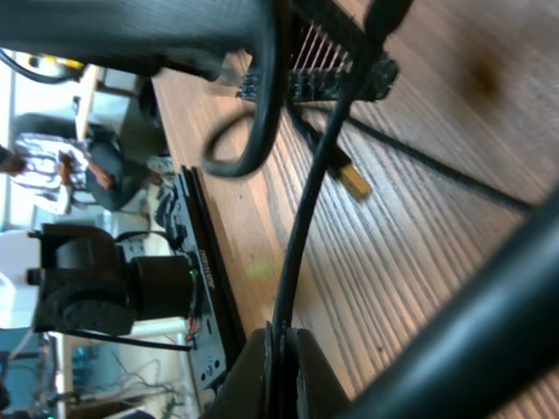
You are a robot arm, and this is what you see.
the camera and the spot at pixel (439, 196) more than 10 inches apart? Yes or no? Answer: no
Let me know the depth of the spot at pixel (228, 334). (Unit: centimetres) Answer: ~34.6 centimetres
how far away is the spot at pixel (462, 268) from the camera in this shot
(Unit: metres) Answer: ~0.186 metres
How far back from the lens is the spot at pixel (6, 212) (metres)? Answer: ~2.734 metres
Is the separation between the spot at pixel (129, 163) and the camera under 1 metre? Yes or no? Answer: no
